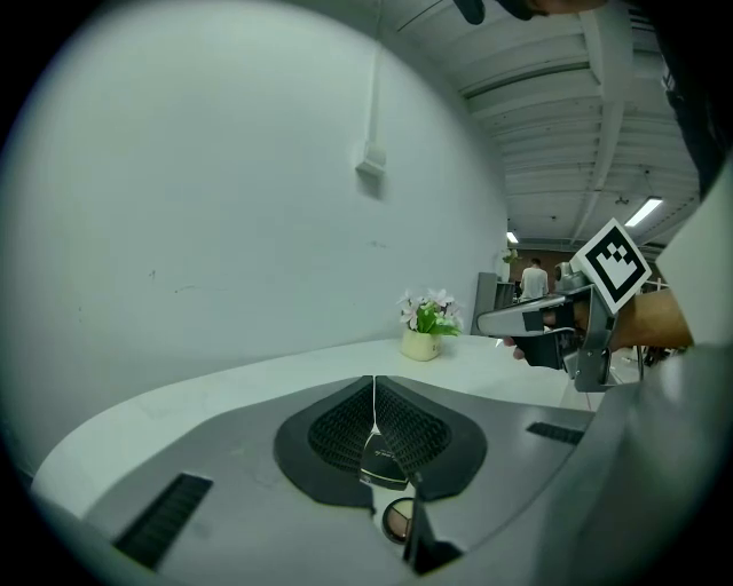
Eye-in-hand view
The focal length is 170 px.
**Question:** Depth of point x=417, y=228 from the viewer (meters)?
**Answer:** It's roughly 0.638 m from the lens.

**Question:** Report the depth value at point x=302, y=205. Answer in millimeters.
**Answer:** About 382 mm from the camera.

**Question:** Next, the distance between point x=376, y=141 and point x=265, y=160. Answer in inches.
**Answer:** About 14.5 in, straight-line.

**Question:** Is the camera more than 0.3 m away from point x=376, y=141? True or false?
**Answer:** true

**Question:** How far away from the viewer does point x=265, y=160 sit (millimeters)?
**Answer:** Roughly 306 mm from the viewpoint.

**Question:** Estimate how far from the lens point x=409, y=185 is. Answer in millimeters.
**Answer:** I'd say 583 mm.

